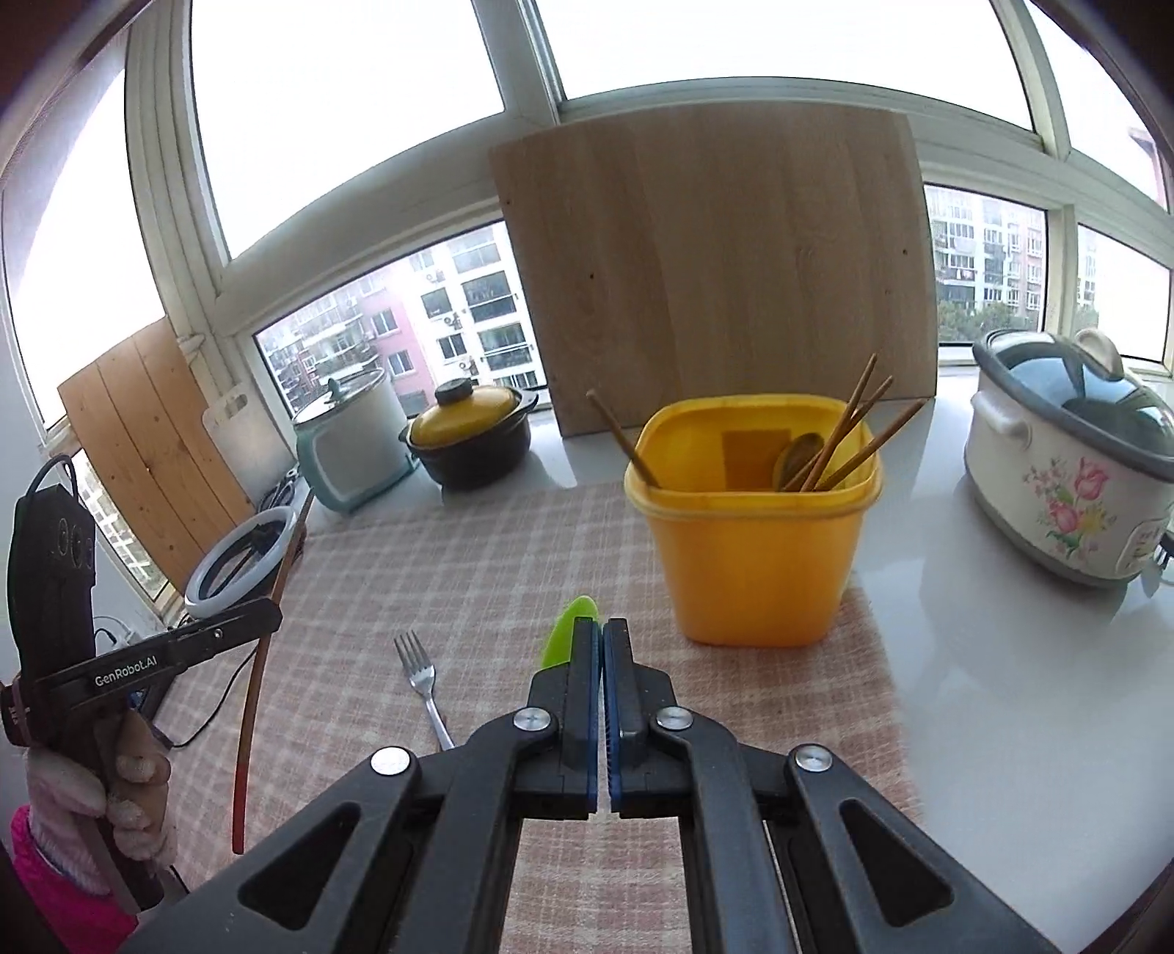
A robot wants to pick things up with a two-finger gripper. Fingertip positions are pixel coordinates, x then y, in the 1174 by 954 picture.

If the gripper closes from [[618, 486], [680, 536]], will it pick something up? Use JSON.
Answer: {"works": false, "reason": "finger_hits_object"}

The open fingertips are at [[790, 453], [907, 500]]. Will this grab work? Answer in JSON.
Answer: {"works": true}

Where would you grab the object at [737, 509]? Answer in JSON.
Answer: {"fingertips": [[794, 458], [859, 550]]}

